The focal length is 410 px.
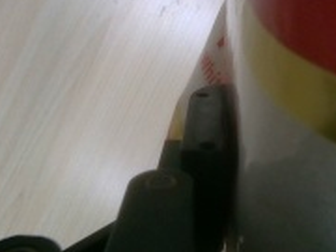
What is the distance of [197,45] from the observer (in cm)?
46.0

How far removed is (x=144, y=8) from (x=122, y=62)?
0.050 m

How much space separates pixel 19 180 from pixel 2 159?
35 millimetres

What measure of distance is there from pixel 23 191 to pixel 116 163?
139 millimetres

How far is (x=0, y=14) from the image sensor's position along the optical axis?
21.5 centimetres

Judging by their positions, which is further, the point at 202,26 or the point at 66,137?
the point at 202,26

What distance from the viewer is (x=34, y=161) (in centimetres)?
31.8

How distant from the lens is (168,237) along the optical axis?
0.061 m

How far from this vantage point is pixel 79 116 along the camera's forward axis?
0.335 metres

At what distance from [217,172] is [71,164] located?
0.307 meters

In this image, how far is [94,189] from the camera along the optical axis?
444 millimetres

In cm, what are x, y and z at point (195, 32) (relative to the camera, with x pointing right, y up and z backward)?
(3.0, 10.2, -43.7)

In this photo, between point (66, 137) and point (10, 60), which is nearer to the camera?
point (10, 60)

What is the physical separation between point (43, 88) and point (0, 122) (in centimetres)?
3.4

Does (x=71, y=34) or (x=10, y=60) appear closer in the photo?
(x=10, y=60)

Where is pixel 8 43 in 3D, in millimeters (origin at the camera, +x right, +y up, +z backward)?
(-86, 46, -232)

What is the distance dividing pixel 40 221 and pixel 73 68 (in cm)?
15.6

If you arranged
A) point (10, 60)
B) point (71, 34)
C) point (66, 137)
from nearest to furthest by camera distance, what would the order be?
1. point (10, 60)
2. point (71, 34)
3. point (66, 137)

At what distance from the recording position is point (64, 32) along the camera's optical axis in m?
0.264

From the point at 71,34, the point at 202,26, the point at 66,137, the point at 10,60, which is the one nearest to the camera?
the point at 10,60

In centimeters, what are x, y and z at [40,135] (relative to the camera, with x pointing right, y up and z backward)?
(-9.0, -0.6, -30.7)

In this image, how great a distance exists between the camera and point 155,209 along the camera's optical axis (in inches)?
2.67

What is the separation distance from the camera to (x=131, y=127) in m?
0.435
